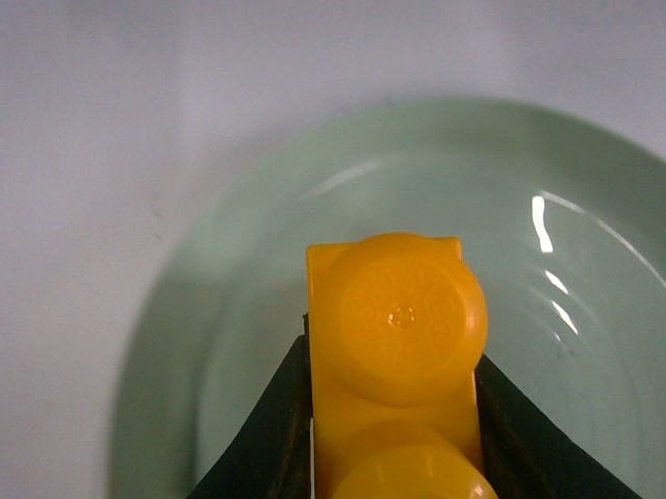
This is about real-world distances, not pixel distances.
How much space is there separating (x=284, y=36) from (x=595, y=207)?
0.127m

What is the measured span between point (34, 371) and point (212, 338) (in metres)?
0.058

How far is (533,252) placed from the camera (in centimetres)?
13.4

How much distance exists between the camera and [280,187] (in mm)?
131

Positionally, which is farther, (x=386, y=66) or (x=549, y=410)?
(x=386, y=66)

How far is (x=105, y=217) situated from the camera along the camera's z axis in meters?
0.141

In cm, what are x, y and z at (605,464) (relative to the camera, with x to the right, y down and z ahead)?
(7.4, 5.8, 11.7)

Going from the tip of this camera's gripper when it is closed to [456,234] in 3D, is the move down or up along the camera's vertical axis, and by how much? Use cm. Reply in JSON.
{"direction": "up", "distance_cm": 3.0}

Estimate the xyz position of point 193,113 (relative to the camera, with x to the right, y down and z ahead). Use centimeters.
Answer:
(-5.4, -5.2, 15.2)

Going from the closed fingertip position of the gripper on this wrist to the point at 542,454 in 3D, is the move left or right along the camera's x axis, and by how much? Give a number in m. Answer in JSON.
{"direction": "right", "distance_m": 0.022}

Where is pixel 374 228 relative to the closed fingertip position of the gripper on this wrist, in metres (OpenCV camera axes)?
(0.001, -0.032, 0.034)

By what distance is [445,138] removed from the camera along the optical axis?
13.8 cm

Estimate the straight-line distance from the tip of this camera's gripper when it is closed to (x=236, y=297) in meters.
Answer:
0.050

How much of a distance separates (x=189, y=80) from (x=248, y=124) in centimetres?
2.9

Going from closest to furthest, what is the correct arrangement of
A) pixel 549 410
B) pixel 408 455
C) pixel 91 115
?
pixel 408 455, pixel 549 410, pixel 91 115

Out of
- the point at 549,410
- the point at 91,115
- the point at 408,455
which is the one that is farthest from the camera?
the point at 91,115

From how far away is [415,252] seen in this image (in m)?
0.072

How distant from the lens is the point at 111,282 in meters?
0.135

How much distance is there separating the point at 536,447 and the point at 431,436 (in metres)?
0.016

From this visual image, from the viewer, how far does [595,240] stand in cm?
13.4

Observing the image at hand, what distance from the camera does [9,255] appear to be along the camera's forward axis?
0.452 feet

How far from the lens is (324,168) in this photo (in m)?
0.135

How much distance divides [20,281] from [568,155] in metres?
0.181

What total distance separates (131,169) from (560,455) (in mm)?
148

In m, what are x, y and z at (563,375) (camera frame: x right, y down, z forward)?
(0.066, 0.036, 0.125)

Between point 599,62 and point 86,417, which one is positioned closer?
point 86,417

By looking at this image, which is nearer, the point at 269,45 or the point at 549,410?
the point at 549,410
